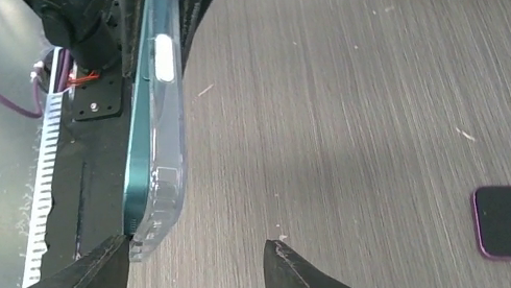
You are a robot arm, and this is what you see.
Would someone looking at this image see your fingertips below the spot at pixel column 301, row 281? no
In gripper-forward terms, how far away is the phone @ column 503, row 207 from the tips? 6.2 in
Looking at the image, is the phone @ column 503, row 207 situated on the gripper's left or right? right
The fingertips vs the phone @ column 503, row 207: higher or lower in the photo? lower
